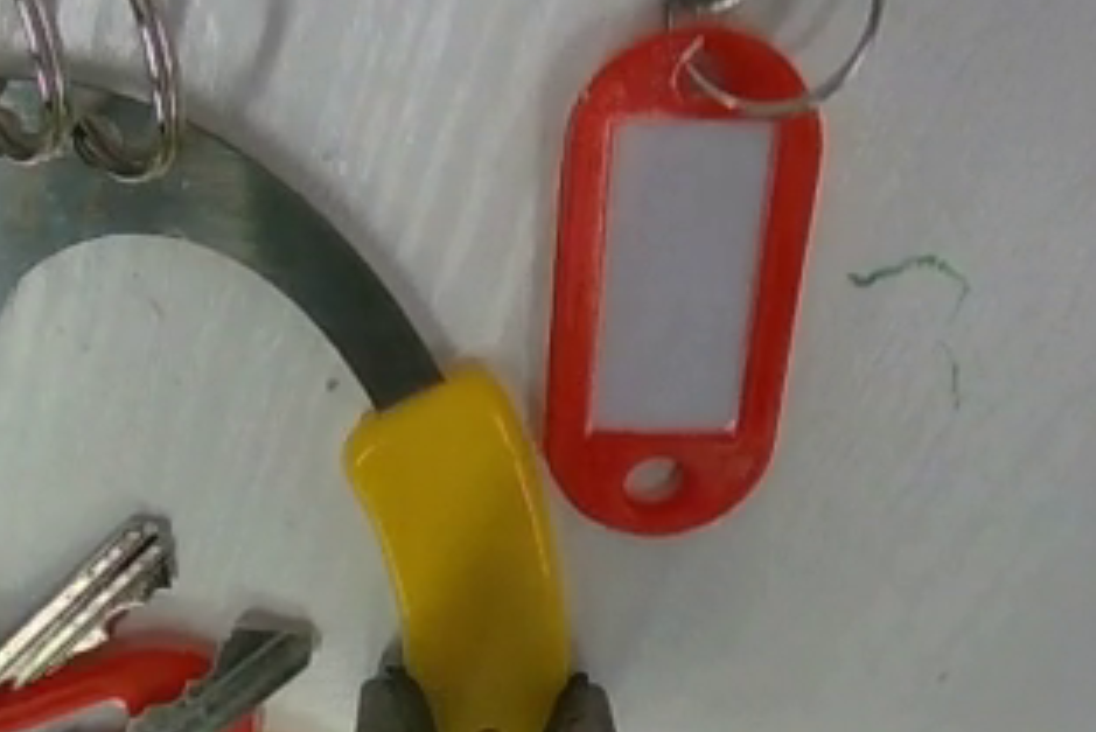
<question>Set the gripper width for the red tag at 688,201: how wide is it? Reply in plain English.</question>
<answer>The width across the red tag at 688,201 works out to 22 mm.</answer>
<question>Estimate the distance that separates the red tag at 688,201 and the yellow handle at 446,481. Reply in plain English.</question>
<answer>The 3D distance between the red tag at 688,201 and the yellow handle at 446,481 comes to 34 mm.</answer>
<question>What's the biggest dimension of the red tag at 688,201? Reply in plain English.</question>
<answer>Measured along its longest side, the red tag at 688,201 is about 48 mm.</answer>
